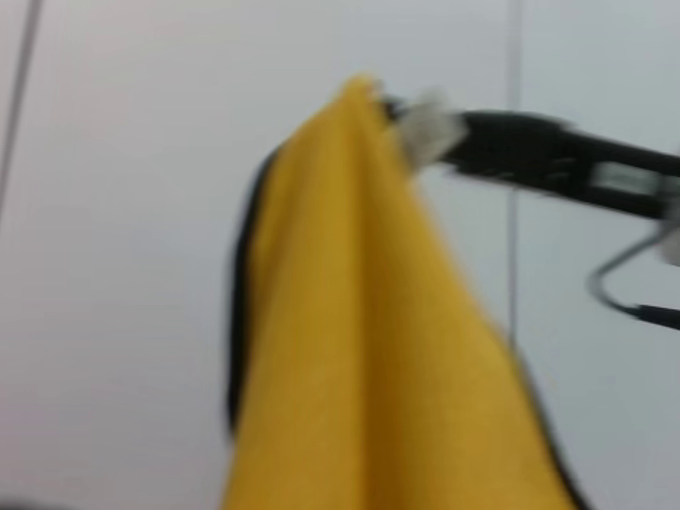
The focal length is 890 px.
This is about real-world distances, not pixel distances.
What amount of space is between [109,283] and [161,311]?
0.04m

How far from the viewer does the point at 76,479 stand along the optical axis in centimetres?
49.1

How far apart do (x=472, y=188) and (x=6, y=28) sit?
34.7cm

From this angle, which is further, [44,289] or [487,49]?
[487,49]

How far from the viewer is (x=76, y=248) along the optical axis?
521 millimetres

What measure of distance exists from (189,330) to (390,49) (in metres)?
0.27

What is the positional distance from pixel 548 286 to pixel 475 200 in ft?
0.31

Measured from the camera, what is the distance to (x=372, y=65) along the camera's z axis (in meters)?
0.66

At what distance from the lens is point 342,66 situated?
2.125 feet

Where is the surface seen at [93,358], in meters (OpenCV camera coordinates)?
(-0.140, 0.059, 0.511)

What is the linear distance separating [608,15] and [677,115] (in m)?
0.12

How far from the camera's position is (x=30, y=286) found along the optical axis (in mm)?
504

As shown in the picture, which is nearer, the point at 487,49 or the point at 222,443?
the point at 222,443

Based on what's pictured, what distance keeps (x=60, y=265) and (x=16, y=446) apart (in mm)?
102

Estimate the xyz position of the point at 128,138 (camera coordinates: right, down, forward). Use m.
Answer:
(-0.129, -0.071, 0.552)

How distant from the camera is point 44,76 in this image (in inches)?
21.05

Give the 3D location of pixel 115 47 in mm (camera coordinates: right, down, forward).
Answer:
(-139, -128, 561)

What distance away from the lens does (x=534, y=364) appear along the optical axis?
68.2cm

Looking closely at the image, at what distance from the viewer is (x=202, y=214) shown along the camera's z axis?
0.57 m

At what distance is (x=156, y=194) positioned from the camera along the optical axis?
1.813ft
